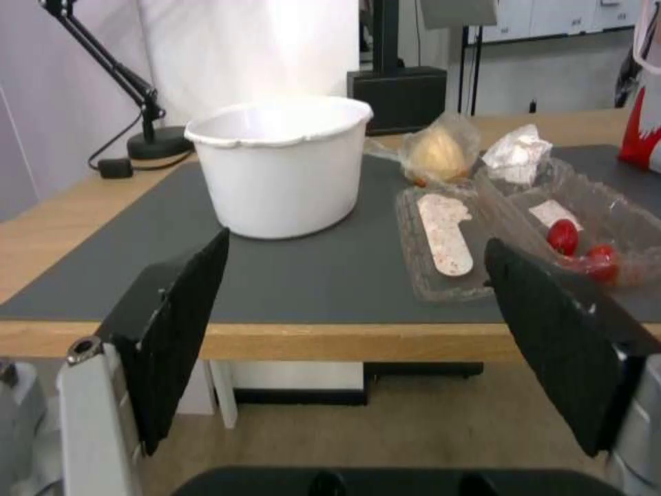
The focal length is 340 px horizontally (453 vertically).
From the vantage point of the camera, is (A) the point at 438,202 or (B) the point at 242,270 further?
(A) the point at 438,202

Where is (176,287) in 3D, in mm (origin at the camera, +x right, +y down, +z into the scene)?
(-41, 8, 88)

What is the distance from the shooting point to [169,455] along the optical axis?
112.6cm

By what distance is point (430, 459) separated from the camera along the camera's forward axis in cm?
106.5

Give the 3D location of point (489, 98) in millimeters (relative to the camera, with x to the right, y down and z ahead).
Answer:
(1507, -1066, 3132)

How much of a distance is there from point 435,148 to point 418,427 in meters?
0.908

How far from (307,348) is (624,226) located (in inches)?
11.93

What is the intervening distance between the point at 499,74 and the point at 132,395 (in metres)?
3.600

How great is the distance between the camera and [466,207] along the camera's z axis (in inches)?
15.16

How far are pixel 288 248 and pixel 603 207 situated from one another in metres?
0.319

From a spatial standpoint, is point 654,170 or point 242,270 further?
point 654,170

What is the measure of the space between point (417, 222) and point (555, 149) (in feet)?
1.203

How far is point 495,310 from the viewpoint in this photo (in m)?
0.272

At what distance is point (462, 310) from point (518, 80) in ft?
11.288

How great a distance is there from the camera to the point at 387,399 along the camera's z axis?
1250mm

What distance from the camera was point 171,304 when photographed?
8.6cm

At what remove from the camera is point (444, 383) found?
1289mm

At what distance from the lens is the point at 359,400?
49.01 inches

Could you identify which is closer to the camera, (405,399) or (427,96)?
(427,96)

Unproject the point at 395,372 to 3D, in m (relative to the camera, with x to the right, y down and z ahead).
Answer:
(0.261, 0.366, 1.327)

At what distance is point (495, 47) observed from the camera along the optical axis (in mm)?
2970

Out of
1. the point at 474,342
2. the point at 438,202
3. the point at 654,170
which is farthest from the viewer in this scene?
the point at 654,170

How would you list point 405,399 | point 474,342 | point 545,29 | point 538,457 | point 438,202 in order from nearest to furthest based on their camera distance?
point 474,342 → point 438,202 → point 538,457 → point 405,399 → point 545,29
